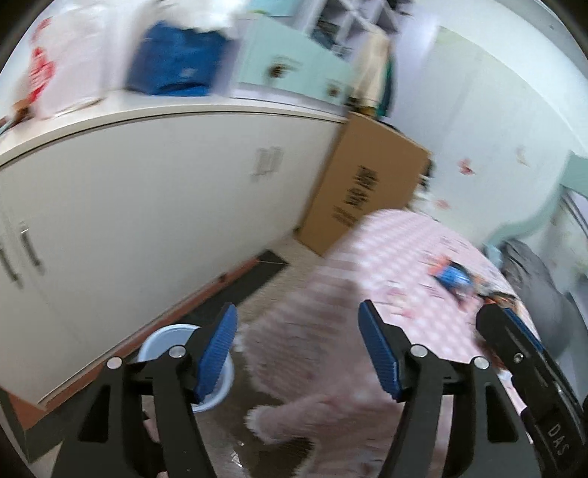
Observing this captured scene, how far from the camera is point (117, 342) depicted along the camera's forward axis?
553mm

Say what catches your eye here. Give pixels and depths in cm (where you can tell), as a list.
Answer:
- blue wrapper (453, 276): 27.7 cm
- grey garment (538, 289)
- bin (160, 345): 51.7 cm
- large cardboard box (366, 184): 108.5 cm

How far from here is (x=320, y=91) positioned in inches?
34.60

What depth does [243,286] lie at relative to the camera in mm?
1053

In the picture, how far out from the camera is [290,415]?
0.798 ft

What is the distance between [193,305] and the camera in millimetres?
877

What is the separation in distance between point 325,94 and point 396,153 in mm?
432

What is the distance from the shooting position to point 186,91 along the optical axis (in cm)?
48.2

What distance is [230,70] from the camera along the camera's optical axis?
53.6cm

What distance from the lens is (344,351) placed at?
225 millimetres

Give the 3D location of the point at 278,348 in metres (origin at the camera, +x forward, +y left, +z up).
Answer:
(0.395, 0.029, -0.205)

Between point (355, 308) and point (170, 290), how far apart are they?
0.697m

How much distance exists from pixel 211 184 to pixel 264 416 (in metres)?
0.579

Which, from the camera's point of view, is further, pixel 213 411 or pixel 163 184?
pixel 213 411

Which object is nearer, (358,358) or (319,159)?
(358,358)

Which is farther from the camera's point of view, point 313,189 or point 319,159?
point 313,189

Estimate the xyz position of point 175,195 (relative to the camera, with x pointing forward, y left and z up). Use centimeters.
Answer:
(51.7, 29.8, 11.0)

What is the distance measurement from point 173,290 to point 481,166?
198.6cm
